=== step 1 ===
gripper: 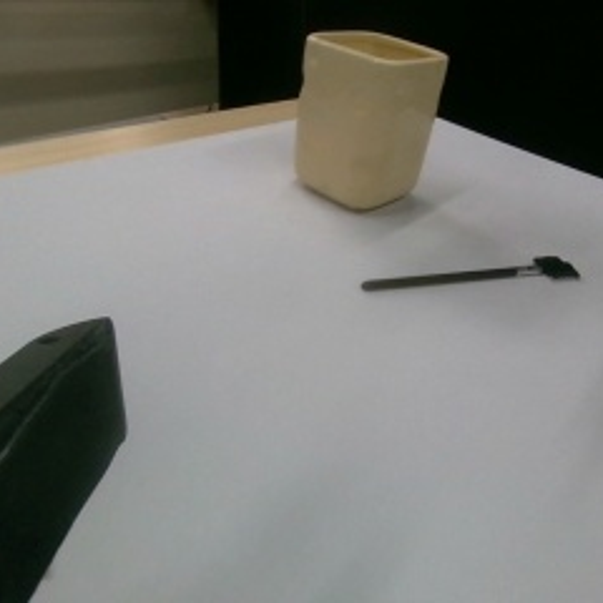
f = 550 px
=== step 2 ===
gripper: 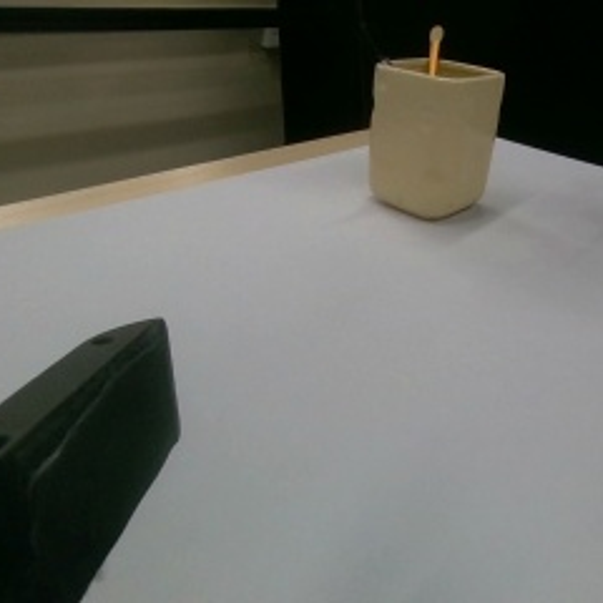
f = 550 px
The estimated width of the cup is 101 mm.
